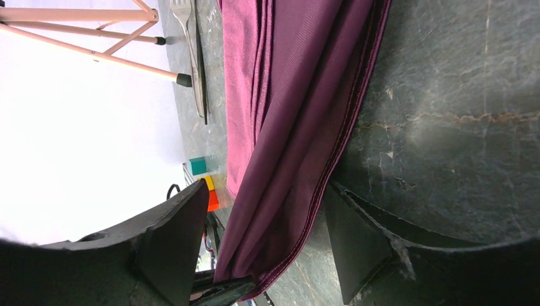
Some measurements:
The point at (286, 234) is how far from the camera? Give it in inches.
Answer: 6.7 in
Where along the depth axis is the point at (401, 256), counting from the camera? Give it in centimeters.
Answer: 6.3 cm
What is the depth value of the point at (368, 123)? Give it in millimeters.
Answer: 118 mm
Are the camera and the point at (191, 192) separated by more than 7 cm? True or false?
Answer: true
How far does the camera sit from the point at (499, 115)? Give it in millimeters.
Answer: 74 mm
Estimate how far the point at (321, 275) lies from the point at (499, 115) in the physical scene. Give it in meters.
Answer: 0.143 m
